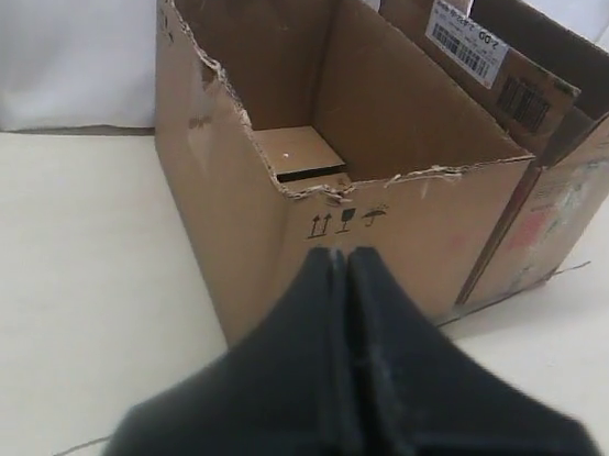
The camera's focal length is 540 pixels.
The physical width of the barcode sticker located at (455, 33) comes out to 0.04 m.
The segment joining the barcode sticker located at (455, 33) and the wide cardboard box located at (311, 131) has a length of 0.29 m.
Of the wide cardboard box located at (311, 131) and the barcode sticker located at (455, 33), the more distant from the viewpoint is the wide cardboard box.
